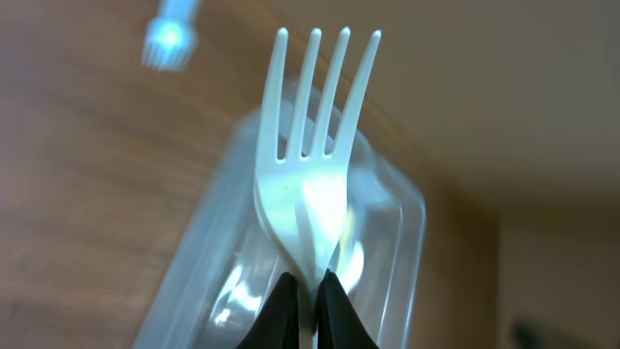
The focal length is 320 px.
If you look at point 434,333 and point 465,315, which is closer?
point 434,333

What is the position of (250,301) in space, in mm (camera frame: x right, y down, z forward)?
(-64, 134, 336)

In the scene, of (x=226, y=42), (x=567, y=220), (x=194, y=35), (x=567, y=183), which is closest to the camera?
(x=194, y=35)

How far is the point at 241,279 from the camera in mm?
332

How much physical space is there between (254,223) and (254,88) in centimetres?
16.1

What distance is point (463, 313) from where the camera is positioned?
672mm

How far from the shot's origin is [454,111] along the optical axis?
537 mm

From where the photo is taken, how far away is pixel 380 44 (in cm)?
43.7

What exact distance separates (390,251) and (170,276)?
0.334m

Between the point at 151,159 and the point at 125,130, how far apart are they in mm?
33

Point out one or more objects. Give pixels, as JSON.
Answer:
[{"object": "held fork", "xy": [315, 166]}]

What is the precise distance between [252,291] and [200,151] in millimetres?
158

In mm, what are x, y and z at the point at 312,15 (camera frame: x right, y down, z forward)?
(2, -213, 416)

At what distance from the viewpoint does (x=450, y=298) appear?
0.642 meters

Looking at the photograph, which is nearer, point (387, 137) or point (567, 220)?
point (387, 137)

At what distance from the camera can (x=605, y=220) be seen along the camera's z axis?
0.734 metres

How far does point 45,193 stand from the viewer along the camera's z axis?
23.4cm

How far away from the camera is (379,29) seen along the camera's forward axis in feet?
1.360
